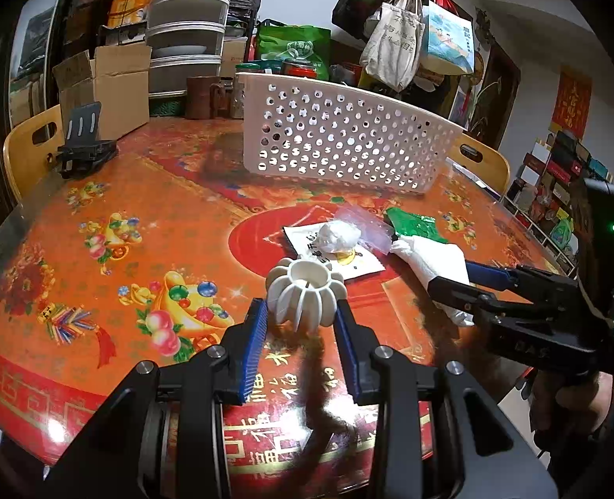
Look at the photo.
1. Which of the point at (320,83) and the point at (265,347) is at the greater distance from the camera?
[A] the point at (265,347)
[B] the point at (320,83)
B
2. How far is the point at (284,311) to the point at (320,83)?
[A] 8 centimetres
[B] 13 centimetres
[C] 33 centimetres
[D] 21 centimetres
D
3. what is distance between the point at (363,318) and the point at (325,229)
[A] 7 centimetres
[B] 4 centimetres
A
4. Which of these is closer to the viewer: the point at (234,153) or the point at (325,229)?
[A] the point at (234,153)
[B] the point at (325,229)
B
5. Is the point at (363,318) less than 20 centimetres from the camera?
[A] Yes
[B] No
A
